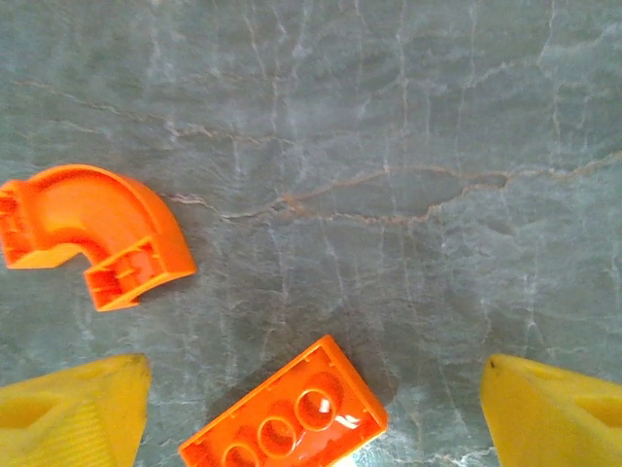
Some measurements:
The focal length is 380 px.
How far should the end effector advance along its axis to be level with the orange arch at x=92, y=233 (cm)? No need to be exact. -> 6 cm.
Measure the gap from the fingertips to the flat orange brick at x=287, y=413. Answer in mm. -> 36 mm.
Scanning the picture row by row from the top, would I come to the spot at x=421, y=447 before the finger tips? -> No.
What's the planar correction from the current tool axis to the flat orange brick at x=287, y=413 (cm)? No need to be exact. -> 1 cm to the left, 3 cm down.
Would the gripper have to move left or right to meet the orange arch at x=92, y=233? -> Left.
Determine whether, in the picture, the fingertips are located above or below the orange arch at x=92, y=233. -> Below.
